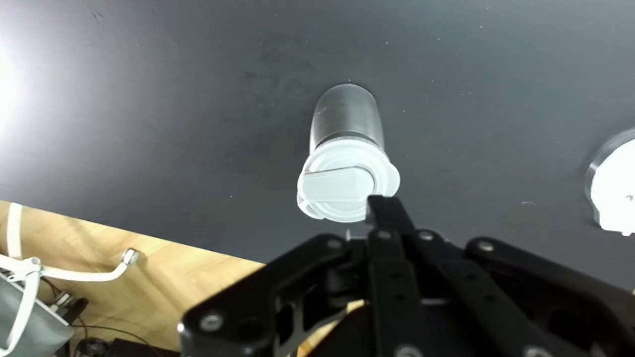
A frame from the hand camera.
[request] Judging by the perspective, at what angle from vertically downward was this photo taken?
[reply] 26°.
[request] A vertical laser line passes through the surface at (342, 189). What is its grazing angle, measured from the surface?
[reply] 88°.
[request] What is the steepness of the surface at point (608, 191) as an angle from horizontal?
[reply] 3°.
